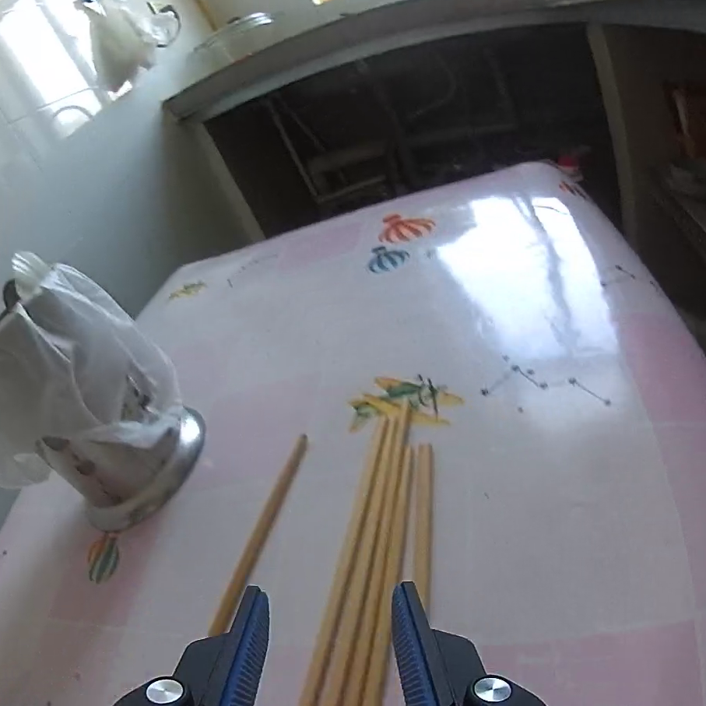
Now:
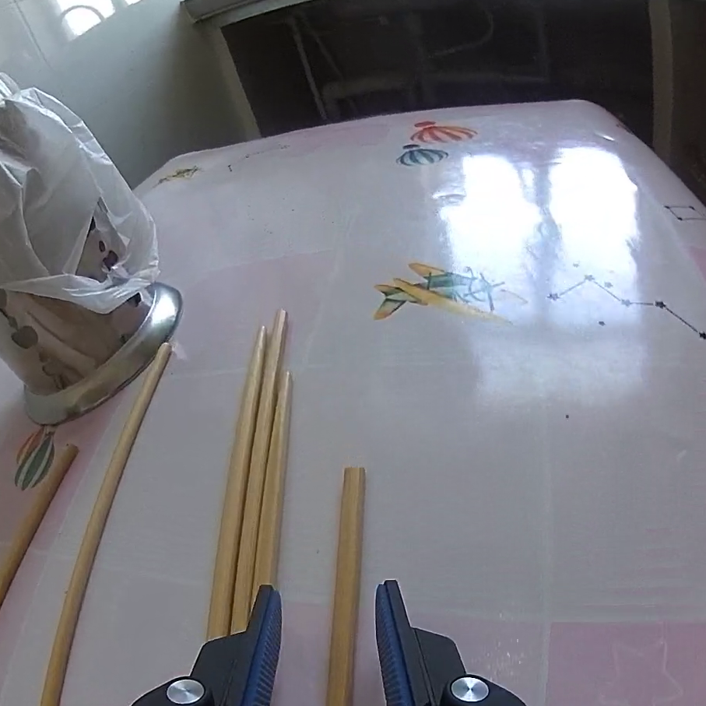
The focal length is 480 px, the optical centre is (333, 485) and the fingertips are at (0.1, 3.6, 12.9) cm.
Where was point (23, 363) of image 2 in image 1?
[85, 486]
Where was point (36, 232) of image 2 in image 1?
[86, 393]
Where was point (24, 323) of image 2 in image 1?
[85, 458]
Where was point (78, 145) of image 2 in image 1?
[105, 315]
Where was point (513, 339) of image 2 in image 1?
[451, 436]
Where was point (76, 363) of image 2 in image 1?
[128, 483]
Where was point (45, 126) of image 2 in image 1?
[77, 307]
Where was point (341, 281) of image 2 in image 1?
[323, 400]
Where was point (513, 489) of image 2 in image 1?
[445, 555]
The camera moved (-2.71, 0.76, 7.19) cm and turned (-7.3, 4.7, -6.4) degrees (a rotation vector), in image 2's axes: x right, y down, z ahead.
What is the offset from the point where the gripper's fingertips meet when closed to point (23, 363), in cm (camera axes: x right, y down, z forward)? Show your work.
Match in image 1: (85, 486)
Lens distortion: too large to triangulate
Depth by eye ≈ 21.1 cm
Right of the camera ≈ -16.5 cm
Down from the camera ≈ -6.5 cm
Offset = (right, down, depth) - fingertips = (-16.5, -6.5, 21.1) - (0.1, 3.6, 12.9) = (-16.6, -10.1, 8.2) cm
Between the fingers? no
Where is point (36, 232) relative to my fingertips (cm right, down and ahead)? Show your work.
Match in image 1: (86, 393)
Lens distortion: too large to triangulate
Depth by eye ≈ 15.3 cm
Right of the camera ≈ -12.6 cm
Down from the camera ≈ -10.7 cm
Offset = (right, down, depth) - fingertips = (-12.6, -10.7, 15.3) - (0.1, 3.6, 12.9) = (-12.7, -14.3, 2.4) cm
Between the fingers? no
